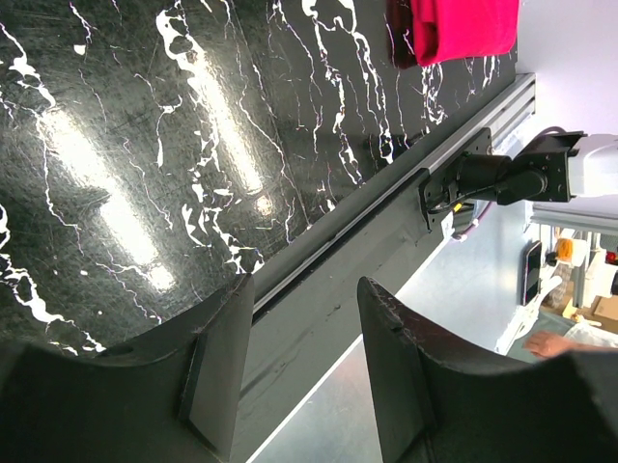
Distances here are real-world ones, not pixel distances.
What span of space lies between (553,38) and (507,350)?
66.2cm

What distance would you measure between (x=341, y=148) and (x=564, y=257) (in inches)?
36.08

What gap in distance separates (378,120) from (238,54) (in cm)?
17.9

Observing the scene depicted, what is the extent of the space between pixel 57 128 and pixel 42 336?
12.5cm

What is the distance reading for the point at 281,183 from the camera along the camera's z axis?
1.092 ft

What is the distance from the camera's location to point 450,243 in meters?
0.574

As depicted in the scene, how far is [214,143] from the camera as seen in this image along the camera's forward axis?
0.925 ft

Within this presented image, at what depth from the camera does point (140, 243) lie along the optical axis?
0.258m

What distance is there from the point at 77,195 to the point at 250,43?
0.547ft

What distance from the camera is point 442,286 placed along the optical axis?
584 millimetres

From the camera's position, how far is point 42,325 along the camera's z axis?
22.7 cm

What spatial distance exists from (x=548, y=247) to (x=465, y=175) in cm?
58.1

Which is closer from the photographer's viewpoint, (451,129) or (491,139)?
(451,129)

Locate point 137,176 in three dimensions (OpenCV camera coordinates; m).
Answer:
(-0.115, -0.039, 0.248)

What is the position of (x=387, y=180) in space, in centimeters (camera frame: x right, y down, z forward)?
(9.2, -6.5, 44.9)

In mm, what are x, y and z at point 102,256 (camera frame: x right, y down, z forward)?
(-135, 14, 243)

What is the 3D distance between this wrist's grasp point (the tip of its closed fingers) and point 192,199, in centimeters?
16.1

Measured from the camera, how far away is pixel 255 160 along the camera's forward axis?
0.309 m

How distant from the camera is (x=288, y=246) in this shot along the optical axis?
35.5 centimetres

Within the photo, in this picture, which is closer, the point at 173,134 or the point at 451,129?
the point at 173,134

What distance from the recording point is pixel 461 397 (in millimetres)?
51

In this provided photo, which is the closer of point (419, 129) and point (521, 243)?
point (419, 129)

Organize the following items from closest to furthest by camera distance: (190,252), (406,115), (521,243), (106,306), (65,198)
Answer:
(65,198)
(106,306)
(190,252)
(406,115)
(521,243)

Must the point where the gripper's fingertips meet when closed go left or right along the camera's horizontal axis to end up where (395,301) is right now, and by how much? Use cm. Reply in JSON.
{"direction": "right", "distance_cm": 2.8}

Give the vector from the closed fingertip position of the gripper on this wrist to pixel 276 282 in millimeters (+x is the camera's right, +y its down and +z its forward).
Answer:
(-30, 25, 207)

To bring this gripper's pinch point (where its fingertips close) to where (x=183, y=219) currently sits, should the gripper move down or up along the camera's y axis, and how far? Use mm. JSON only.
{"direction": "up", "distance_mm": 31}

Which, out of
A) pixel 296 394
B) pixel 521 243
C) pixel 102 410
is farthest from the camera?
pixel 521 243
